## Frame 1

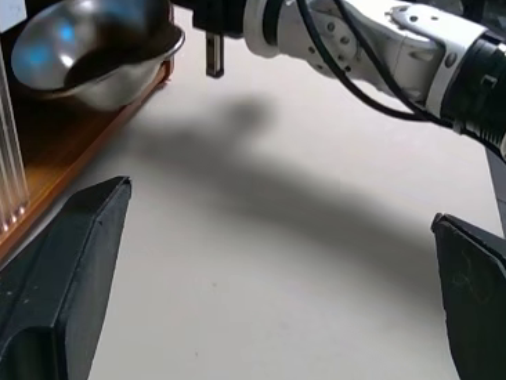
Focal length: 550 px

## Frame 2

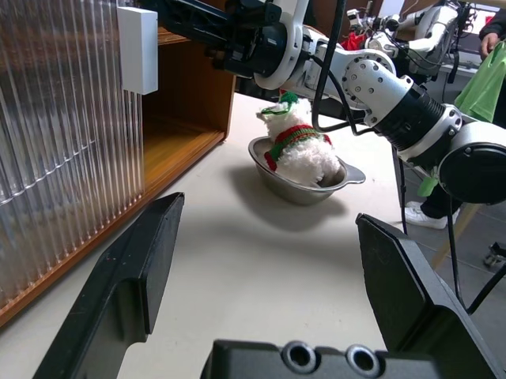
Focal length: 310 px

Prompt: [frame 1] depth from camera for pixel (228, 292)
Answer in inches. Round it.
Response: 12 inches.

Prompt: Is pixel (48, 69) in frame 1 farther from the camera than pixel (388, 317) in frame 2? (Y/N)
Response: Y.

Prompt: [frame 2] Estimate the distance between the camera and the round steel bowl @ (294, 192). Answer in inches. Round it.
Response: 15 inches.

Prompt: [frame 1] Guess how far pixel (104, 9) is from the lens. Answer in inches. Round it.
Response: 16 inches.

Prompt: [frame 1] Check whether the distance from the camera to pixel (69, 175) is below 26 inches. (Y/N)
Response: Y.

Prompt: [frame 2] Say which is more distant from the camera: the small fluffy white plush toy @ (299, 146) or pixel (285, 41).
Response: The small fluffy white plush toy @ (299, 146).

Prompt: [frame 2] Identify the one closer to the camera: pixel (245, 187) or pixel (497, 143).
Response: Pixel (497, 143).

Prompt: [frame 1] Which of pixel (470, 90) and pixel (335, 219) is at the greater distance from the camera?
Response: Pixel (335, 219).

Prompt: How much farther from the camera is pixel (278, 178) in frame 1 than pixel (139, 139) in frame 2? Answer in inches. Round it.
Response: 4 inches.

